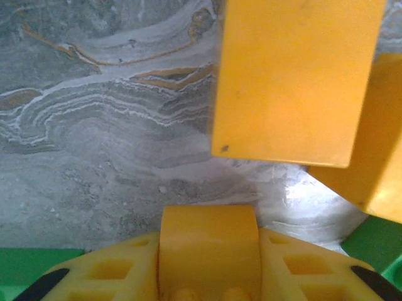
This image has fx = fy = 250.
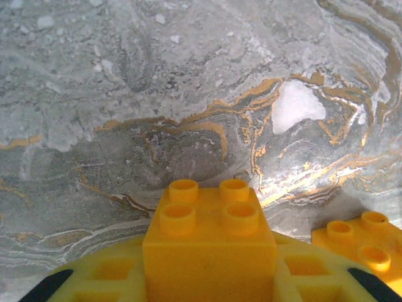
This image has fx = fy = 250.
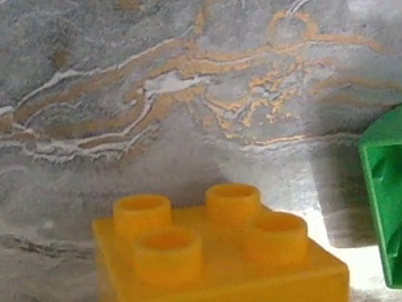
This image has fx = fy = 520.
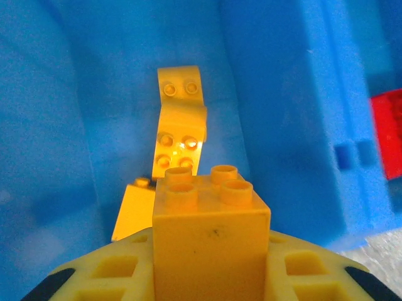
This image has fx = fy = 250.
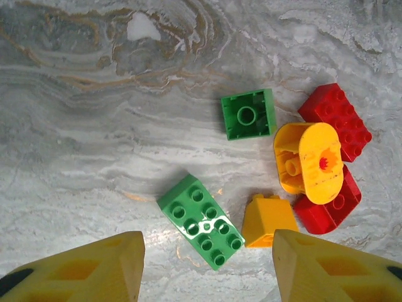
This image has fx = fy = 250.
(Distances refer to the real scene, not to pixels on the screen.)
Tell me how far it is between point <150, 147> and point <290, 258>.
0.120 metres
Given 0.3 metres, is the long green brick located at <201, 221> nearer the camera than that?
Yes
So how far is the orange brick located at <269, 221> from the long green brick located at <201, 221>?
0.052 metres
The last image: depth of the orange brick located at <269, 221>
0.181 metres
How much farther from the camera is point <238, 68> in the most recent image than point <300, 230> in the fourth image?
0.049 metres
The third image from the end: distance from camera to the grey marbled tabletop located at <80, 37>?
0.083 metres
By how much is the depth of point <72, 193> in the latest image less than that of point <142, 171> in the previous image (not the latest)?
0.040 metres
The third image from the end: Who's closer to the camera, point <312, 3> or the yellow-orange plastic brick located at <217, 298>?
The yellow-orange plastic brick located at <217, 298>
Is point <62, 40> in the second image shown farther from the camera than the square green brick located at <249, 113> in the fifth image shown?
No
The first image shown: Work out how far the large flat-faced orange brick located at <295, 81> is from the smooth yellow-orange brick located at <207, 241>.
0.052 metres
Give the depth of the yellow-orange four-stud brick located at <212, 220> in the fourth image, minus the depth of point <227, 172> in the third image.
-0.036 metres
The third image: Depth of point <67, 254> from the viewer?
0.090 metres
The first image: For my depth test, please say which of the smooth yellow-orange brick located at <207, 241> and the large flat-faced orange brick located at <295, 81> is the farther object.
The smooth yellow-orange brick
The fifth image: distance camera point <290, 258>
0.075 metres
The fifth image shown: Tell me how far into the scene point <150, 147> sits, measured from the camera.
0.170 metres
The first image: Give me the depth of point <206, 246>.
0.075 metres
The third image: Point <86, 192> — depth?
0.089 metres
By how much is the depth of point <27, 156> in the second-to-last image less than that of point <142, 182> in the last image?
0.053 metres
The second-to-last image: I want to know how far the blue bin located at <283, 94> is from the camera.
0.129 metres
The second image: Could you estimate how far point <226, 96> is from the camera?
0.083 metres
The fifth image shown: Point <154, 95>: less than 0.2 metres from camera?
Yes
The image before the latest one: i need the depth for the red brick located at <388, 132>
0.190 metres
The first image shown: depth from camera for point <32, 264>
0.090 metres
